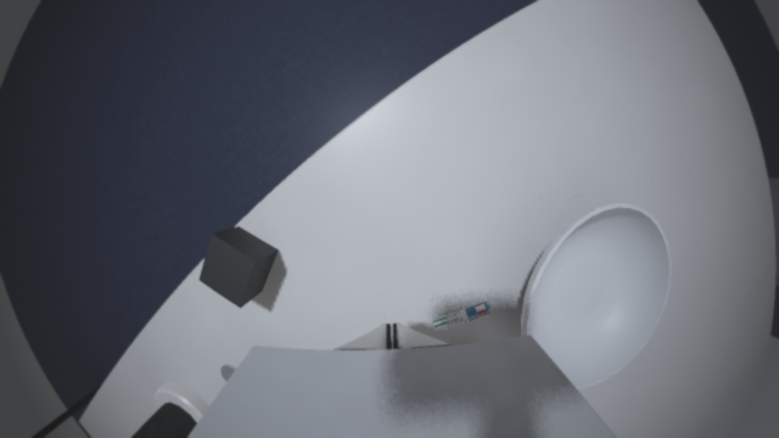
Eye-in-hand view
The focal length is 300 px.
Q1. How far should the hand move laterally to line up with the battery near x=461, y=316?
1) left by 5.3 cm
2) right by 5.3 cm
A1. 2)

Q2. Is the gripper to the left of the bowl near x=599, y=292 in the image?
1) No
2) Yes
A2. 2)

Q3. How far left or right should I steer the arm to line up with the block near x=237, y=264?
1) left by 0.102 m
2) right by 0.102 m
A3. 1)

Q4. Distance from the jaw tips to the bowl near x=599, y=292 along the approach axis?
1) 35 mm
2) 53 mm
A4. 2)

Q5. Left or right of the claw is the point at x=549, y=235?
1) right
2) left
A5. 1)

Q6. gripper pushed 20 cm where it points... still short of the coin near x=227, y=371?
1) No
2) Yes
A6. 1)

